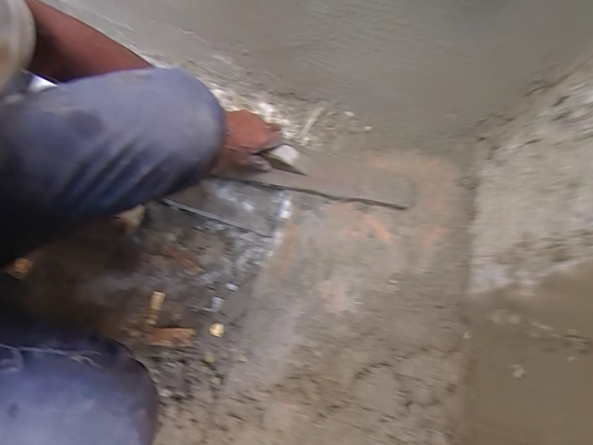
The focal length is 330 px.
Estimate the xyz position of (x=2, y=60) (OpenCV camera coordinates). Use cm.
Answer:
(-25.9, -14.2, 29.3)

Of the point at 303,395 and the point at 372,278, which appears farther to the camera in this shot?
the point at 372,278

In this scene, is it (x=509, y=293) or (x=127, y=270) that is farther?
(x=127, y=270)

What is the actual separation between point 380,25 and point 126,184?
0.456 m

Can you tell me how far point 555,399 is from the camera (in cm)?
36.3

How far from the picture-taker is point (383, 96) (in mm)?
670

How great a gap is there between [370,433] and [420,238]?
34.7cm

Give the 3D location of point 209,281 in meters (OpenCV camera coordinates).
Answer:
(-0.169, 0.114, 0.644)

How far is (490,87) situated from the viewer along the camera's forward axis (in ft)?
1.995

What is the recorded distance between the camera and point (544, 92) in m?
0.568

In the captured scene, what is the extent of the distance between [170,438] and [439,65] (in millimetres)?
788

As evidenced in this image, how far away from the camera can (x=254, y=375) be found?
1.779 feet

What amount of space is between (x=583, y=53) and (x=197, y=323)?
753 mm

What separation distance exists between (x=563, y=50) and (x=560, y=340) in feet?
1.412

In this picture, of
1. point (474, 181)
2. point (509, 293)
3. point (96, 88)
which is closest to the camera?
point (96, 88)

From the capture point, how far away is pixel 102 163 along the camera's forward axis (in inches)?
13.26

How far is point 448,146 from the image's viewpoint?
70.8cm

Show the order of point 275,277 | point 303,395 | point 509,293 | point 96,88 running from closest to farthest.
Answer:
point 96,88 < point 509,293 < point 303,395 < point 275,277

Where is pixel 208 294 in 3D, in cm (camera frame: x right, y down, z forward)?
(-16.9, 13.8, 63.7)

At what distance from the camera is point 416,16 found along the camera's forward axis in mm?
503

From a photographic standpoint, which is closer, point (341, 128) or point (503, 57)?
point (503, 57)

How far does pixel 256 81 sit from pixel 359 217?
37.0cm

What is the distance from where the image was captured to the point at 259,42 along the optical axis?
2.088 feet
